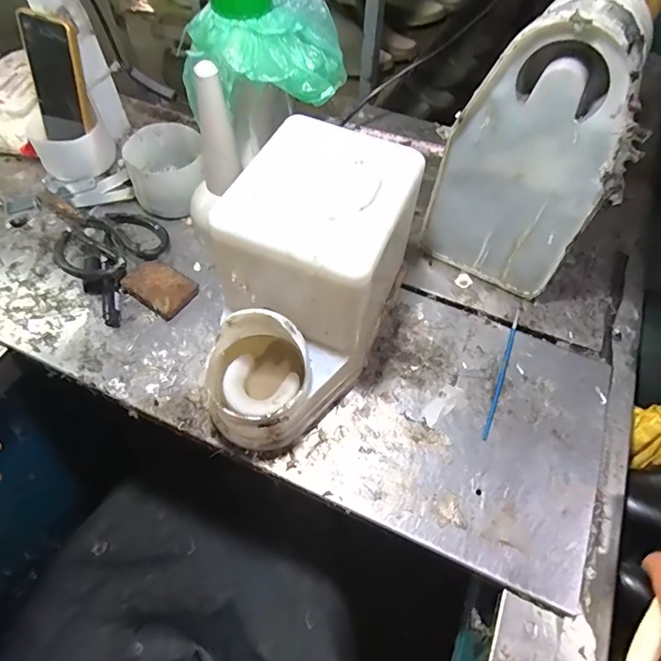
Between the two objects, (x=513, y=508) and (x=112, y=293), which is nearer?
(x=513, y=508)

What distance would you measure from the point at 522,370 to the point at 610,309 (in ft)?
0.457

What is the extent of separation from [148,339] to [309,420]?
18.5 centimetres

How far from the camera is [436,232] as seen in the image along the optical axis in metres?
0.503

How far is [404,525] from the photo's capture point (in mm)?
377

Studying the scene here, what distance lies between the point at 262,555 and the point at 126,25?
1163 millimetres

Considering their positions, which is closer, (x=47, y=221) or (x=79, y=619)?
(x=79, y=619)

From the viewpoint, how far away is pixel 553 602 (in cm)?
35.2

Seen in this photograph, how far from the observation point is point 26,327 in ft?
1.520

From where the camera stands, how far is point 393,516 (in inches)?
14.95

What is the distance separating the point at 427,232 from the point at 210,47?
0.280 m

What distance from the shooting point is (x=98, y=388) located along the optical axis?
0.430 m

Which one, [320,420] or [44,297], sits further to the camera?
[44,297]

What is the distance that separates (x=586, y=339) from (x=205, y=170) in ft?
1.445

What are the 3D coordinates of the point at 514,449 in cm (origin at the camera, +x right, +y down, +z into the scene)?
(16.6, 10.8, 41.1)

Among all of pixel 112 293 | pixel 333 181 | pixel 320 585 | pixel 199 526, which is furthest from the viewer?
pixel 199 526

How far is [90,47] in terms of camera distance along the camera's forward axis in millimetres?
535

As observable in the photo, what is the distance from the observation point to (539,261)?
462 mm

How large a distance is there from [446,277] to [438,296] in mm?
27

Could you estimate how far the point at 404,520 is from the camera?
14.91 inches

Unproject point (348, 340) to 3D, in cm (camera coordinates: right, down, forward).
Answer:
(1.6, 0.9, 38.4)

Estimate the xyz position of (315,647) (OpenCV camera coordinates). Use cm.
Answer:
(-1.5, 32.2, 46.1)

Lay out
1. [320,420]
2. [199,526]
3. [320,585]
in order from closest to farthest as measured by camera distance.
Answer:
[320,420] < [320,585] < [199,526]
